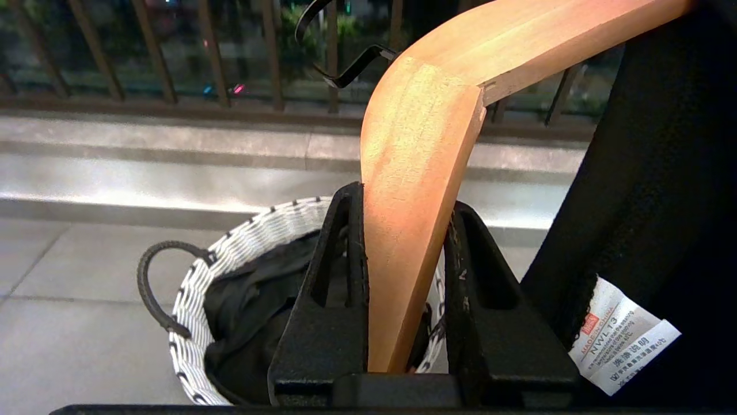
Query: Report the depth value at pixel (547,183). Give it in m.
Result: ~0.930 m
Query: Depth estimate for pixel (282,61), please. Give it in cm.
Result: ~82.8 cm
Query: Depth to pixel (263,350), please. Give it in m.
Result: ~0.472 m
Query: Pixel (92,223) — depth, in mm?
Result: ~981 mm
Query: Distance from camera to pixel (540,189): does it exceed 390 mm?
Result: yes
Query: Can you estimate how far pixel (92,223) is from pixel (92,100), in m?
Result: ~0.326 m
